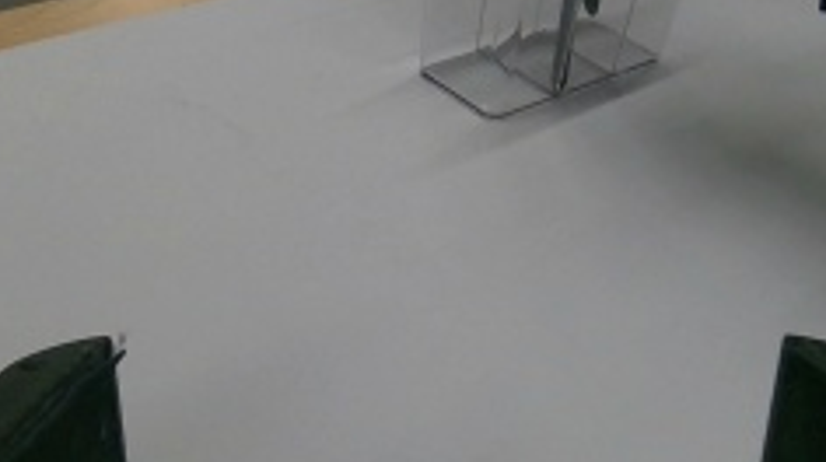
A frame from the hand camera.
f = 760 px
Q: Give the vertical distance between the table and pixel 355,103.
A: ~0.0 centimeters
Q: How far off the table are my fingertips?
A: ~10.3 centimeters
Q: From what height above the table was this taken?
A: ~19.0 centimeters
